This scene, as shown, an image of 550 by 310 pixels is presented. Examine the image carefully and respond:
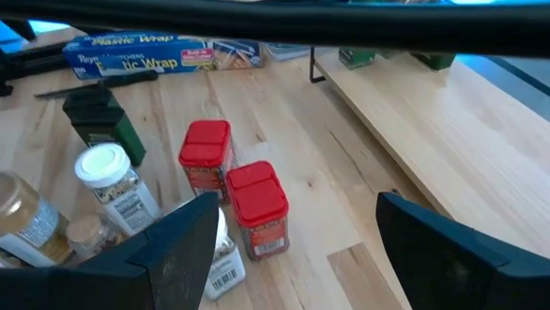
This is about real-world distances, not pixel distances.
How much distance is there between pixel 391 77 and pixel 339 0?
32.9 cm

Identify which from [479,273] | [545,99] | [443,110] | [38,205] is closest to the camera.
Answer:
[479,273]

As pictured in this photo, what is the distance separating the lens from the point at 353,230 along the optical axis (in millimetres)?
335

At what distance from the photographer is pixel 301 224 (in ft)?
1.124

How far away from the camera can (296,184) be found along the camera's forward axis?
14.92 inches

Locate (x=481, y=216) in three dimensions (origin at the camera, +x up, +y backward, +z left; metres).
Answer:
(-0.059, -0.293, -0.198)

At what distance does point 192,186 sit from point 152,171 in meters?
0.100

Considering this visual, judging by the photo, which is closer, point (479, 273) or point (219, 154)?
point (479, 273)

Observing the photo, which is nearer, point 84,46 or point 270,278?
point 270,278

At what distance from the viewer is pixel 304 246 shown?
325 millimetres

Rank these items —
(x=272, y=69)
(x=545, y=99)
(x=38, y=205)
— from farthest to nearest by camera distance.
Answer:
(x=545, y=99) > (x=272, y=69) > (x=38, y=205)

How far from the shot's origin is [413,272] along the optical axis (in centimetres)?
8.4

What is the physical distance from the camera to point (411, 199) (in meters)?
0.358

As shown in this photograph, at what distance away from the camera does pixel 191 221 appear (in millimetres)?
81

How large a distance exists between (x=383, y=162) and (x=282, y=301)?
8.47 inches

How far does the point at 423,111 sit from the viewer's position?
0.395 m

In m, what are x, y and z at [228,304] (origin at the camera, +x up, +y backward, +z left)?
(-0.143, -0.289, 0.044)

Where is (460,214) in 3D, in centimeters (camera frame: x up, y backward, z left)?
(-5.8, -29.6, -18.0)

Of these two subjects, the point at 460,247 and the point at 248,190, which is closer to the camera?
the point at 460,247

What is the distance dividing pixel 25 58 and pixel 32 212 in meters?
0.486

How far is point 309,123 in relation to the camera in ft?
1.477

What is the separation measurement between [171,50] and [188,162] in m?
0.298

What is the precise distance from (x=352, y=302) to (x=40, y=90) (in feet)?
1.995
